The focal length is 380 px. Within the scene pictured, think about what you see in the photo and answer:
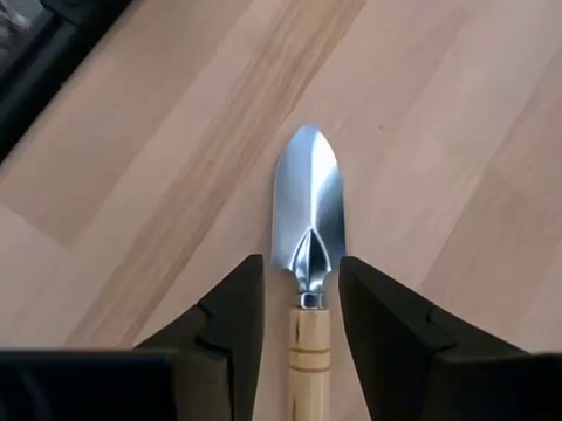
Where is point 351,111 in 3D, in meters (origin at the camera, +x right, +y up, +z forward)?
(0.034, 0.047, 0.182)

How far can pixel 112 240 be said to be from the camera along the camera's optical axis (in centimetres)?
16.5

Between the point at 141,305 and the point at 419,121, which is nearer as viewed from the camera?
the point at 141,305

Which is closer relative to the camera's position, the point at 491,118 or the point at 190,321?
the point at 190,321

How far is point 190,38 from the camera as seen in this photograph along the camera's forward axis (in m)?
0.180

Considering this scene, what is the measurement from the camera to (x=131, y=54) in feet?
0.581

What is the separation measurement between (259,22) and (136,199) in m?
0.103

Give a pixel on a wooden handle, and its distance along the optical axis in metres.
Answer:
(309,364), 0.151 metres

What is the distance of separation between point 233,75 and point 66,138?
0.270 ft

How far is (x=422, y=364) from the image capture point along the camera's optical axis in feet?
0.199

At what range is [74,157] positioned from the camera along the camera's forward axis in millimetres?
169

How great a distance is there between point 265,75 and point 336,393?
0.148 meters

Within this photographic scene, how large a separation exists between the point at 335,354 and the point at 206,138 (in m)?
0.113

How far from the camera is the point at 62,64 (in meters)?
0.173

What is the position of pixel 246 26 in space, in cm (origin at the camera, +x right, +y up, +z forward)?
(-1.7, 9.0, 18.3)

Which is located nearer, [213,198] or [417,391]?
[417,391]

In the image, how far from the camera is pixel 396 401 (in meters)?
0.071

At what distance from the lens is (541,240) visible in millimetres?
181
